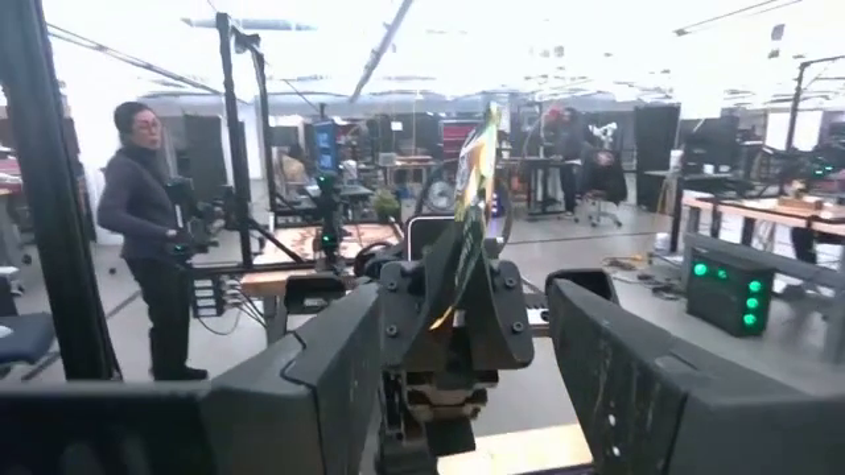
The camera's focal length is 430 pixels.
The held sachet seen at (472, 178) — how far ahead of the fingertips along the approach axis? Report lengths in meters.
Approximately 0.052m.

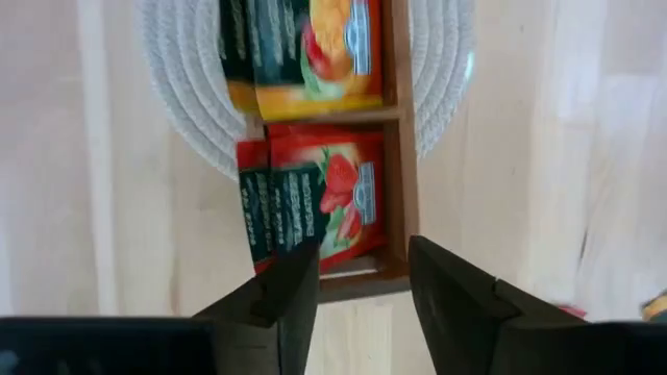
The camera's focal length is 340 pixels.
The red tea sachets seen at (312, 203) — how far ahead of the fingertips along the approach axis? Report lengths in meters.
Approximately 0.051m.

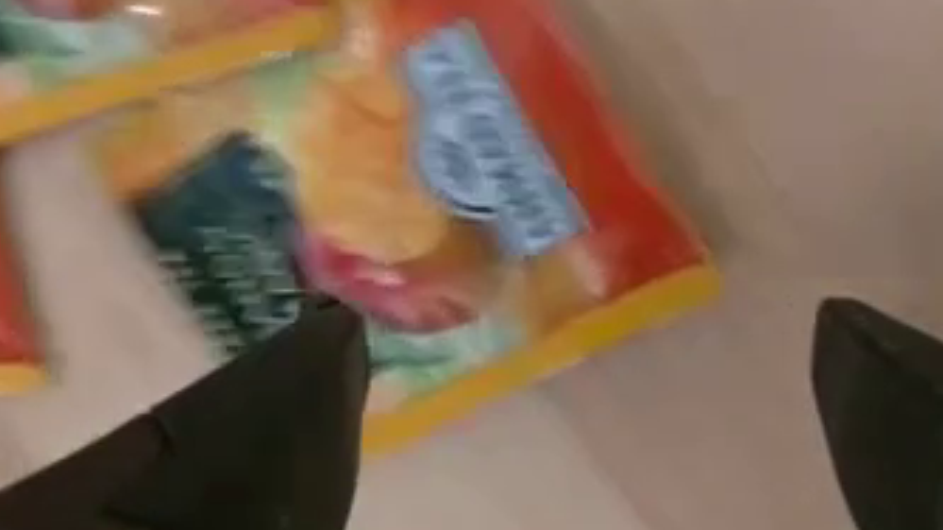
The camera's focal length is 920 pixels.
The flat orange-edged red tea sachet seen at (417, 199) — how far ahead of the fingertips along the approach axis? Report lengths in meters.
Approximately 0.029m.

